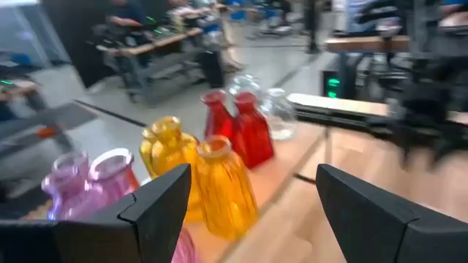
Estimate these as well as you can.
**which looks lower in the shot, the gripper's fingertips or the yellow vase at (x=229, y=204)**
the yellow vase at (x=229, y=204)

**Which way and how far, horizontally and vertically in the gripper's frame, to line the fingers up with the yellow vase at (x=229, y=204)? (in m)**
0.016 meters left; 0.100 meters down

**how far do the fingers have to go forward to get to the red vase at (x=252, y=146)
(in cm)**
23.0 centimeters

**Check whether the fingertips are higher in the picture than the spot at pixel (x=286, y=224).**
yes

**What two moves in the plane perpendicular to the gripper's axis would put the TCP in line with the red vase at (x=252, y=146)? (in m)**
0.015 meters right; 0.084 meters down

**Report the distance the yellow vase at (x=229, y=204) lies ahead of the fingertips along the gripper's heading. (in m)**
0.111 meters

